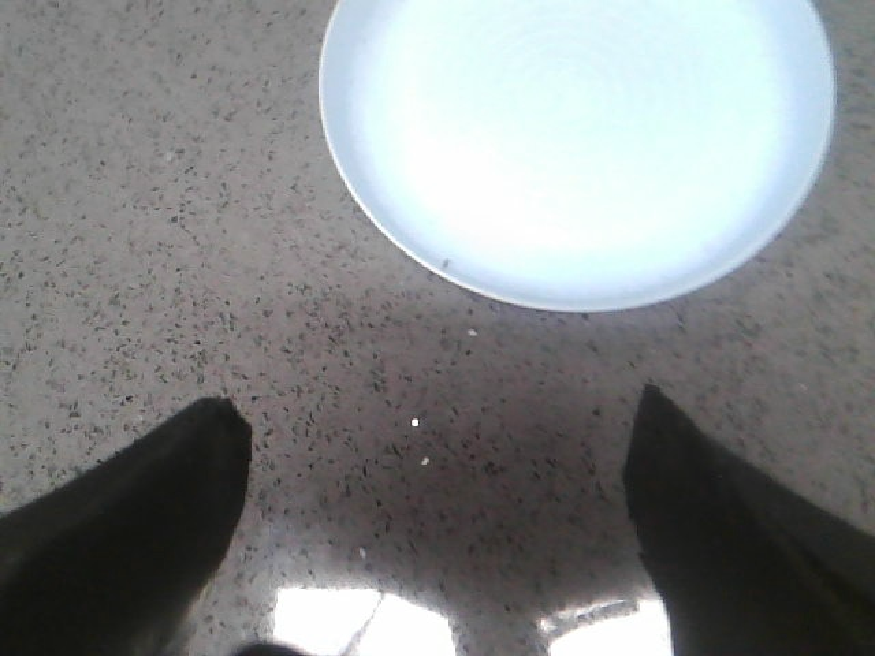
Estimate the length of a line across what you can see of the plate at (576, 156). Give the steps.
Real span ≈ 17.1 cm
Opposite edges: (332, 155), (823, 155)
Span in pixels = 823 - 332 = 491 px
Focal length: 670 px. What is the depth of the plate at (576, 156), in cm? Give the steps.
Distance = focal length × real span / span in pixels = 670 × 17.1 / 491 = 23.3 cm
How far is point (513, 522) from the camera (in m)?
0.22
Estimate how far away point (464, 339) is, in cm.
24.1
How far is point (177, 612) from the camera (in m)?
0.09
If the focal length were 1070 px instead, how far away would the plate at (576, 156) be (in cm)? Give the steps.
Distance = focal length × real span / span in pixels = 1070 × 17.1 / 491 = 37.3 cm
